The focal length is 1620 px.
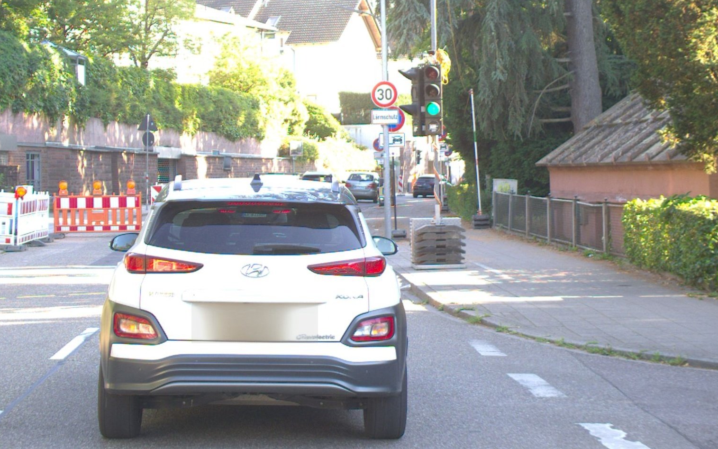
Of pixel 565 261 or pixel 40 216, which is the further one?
pixel 40 216

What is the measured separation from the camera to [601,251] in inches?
1098

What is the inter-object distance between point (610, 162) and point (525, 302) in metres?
13.1

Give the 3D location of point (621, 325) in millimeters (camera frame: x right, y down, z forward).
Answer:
(2754, 1057, 17146)

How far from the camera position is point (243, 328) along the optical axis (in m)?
8.72

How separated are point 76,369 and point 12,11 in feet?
158

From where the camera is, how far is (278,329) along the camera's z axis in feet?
28.7

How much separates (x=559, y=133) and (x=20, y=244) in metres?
15.4

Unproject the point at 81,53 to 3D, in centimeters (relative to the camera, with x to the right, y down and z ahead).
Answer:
(-1057, -646, 6168)

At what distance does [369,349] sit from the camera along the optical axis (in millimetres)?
8761

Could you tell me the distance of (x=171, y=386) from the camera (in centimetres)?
861

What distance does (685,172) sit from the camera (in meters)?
27.5

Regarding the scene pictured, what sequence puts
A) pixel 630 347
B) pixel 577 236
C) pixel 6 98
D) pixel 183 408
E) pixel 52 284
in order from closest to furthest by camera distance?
pixel 183 408 → pixel 630 347 → pixel 52 284 → pixel 577 236 → pixel 6 98

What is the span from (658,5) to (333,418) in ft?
41.2

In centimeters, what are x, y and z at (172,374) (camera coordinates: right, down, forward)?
(-99, 79, 861)

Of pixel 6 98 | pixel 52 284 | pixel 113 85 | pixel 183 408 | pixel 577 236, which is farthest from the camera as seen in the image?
pixel 113 85

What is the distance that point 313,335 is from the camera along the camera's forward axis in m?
8.59

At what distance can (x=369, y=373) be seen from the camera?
873 centimetres

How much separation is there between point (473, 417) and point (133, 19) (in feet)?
210

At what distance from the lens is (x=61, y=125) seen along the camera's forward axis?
57.7m

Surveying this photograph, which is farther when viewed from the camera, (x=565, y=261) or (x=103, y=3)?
(x=103, y=3)

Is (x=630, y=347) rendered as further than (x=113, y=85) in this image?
No

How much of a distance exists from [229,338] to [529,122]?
31.1m
